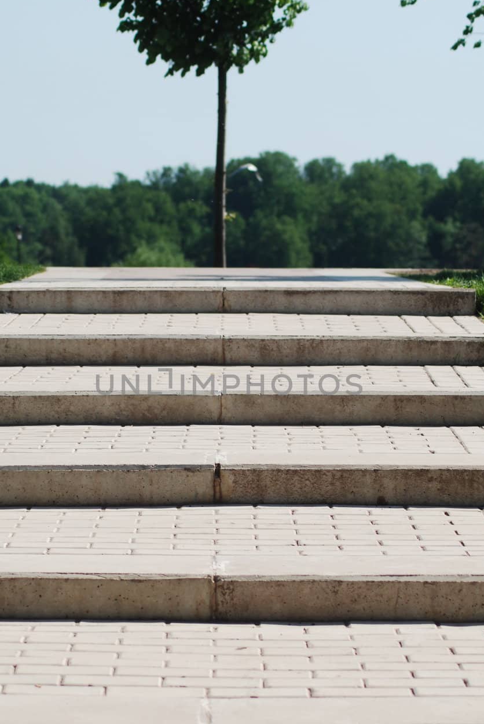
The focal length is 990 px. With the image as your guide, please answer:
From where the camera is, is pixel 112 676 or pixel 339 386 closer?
pixel 112 676

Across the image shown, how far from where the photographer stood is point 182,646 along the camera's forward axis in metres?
4.25

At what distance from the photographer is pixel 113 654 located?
4.16m

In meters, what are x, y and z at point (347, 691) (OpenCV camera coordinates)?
(0.42, 1.30, 3.89)

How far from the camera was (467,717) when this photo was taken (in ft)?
12.1

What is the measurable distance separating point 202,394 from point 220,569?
1990 mm

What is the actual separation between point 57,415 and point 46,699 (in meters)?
2.78

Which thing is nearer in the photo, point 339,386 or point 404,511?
point 404,511

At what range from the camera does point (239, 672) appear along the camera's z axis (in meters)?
4.02

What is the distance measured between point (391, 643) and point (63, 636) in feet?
4.74

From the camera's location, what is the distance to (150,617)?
4.49m

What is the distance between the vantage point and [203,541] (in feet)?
16.0

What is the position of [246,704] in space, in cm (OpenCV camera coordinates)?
(2, 131, 376)

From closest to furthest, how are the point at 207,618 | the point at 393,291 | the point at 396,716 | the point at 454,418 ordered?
the point at 396,716 < the point at 207,618 < the point at 454,418 < the point at 393,291

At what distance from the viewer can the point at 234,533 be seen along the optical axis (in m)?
5.01

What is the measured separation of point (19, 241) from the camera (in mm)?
46778

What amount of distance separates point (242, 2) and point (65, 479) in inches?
390

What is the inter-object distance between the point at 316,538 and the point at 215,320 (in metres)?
3.49

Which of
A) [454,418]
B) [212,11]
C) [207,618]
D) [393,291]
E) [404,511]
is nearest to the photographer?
[207,618]

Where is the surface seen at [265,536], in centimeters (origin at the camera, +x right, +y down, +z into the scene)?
(12, 88, 497)

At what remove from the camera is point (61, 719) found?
366 cm

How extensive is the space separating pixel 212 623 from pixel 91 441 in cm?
180

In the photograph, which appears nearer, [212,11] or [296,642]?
[296,642]
